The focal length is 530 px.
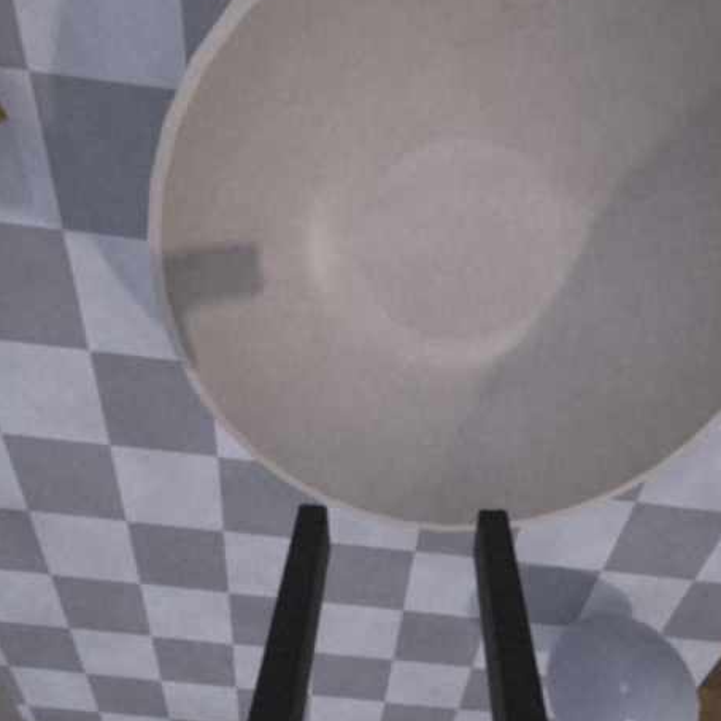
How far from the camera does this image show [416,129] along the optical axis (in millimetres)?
158

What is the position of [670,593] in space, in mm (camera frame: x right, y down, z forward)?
(155, 116, 250)

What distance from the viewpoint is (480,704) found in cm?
31.0

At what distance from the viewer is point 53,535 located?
263 mm

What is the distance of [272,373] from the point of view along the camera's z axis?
17.3 cm

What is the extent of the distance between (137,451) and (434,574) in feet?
0.491

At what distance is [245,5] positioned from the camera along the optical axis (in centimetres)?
10.8

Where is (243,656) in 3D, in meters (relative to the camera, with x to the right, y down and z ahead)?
(-0.067, 0.172, 0.302)

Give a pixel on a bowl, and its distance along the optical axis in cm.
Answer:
(485,219), 16.9 cm

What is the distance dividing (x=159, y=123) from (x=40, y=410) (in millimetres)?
129

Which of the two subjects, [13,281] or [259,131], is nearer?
[259,131]

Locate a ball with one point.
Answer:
[621,694]

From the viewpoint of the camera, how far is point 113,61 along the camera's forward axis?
0.162 metres

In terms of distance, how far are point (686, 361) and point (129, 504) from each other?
0.768ft

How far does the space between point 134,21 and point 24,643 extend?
1.078 ft

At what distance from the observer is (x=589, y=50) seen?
0.432 ft

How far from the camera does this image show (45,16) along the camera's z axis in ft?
0.519

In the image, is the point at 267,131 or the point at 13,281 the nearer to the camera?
the point at 267,131

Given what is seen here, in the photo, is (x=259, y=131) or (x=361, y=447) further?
(x=361, y=447)
